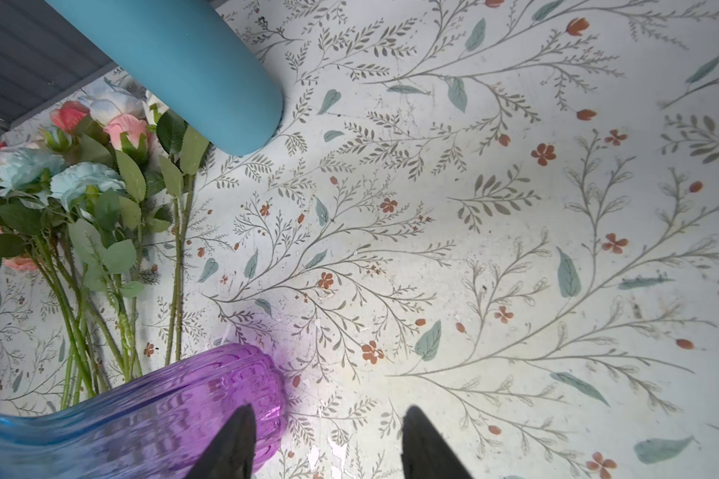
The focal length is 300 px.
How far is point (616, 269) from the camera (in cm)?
21.3
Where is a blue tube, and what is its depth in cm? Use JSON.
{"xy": [159, 28], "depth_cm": 22.2}
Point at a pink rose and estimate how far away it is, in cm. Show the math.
Position in the image: (129, 124)
Edges: (120, 115), (136, 147)
Apparent span = √((136 − 120)² + (147 − 115)²) = 36 px
Actual span ≈ 4.5 cm
Depth = focal length × actual span / apparent span = 300 × 4.5 / 36 = 37.5 cm
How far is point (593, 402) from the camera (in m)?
0.21
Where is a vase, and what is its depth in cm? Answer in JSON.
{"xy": [89, 464], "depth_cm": 14.6}
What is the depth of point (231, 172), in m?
0.37
